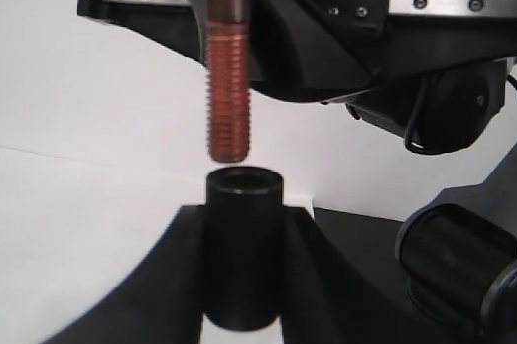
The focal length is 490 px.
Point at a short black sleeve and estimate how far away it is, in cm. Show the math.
Pixel: (243, 250)
Edge pixels: (241, 331), (245, 166)
Span in pixels = √((245 - 241)² + (331 - 166)²) = 165 px
Actual span ≈ 3.6 cm
Depth = focal length · actual span / span in pixels = 490 · 3.6 / 165 = 10.7 cm
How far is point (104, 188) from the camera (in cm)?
68.7
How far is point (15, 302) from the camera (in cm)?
47.6
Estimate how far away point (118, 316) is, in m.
0.072
